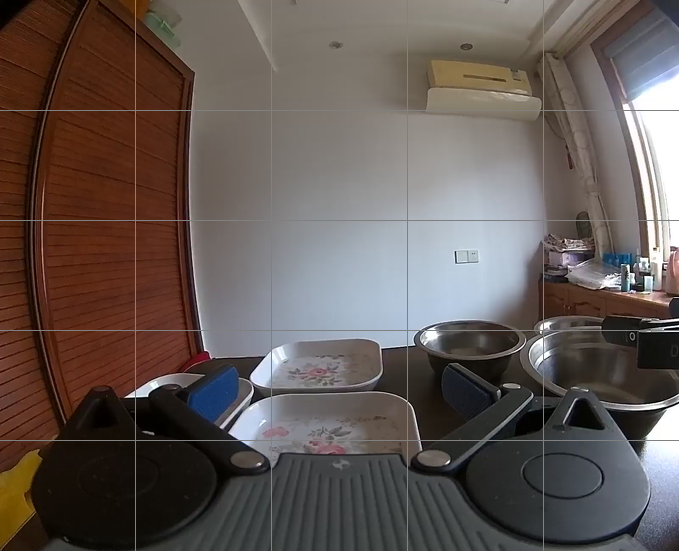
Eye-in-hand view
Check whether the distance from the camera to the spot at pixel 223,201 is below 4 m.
yes
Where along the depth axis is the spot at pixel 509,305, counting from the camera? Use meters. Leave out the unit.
1.9
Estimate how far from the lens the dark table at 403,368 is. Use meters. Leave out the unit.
0.4
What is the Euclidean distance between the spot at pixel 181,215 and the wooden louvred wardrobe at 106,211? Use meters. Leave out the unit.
0.4
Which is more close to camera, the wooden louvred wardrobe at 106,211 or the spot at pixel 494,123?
wooden louvred wardrobe at 106,211
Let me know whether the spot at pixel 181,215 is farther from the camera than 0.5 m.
yes
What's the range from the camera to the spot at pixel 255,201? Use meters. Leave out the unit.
2.0
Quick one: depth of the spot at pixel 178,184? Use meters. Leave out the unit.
1.0
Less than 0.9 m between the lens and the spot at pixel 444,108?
no
